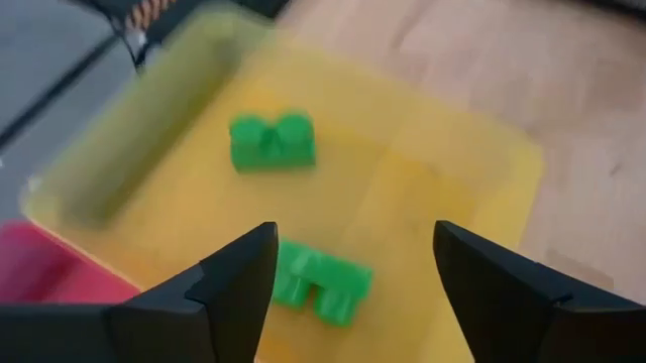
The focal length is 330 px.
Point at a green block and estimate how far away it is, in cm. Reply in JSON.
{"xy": [270, 146], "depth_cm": 23.4}
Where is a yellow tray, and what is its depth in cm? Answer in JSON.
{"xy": [142, 197], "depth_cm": 24.0}
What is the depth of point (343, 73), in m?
0.23
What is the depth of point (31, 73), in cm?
133.7
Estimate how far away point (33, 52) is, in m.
1.38
